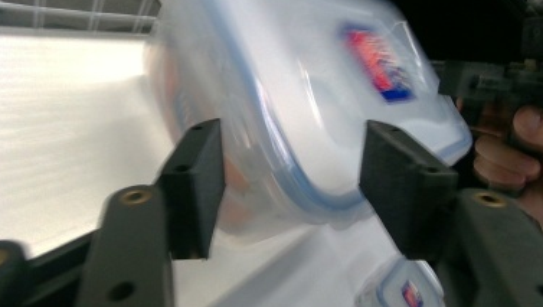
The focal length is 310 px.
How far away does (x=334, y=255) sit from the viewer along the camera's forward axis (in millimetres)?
464

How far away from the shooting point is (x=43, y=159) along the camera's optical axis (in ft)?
0.992

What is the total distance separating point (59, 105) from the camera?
34.2 cm

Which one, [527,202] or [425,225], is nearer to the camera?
[425,225]

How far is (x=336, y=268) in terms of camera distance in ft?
1.480

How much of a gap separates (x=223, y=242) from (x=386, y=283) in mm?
231

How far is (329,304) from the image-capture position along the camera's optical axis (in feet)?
1.342

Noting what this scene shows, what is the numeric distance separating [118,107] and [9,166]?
13.3 cm

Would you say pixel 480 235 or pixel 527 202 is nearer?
pixel 480 235

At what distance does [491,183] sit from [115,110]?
40.5cm

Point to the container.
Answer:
[291, 110]

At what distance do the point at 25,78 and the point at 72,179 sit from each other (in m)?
0.133

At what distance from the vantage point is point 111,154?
34.2cm

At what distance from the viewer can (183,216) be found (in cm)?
8.1

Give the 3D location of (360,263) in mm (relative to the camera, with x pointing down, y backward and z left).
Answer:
(171, -486, -139)

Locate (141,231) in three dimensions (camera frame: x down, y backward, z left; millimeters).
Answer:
(16, -64, 26)

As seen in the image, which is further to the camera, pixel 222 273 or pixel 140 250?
pixel 222 273

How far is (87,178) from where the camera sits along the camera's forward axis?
313 mm
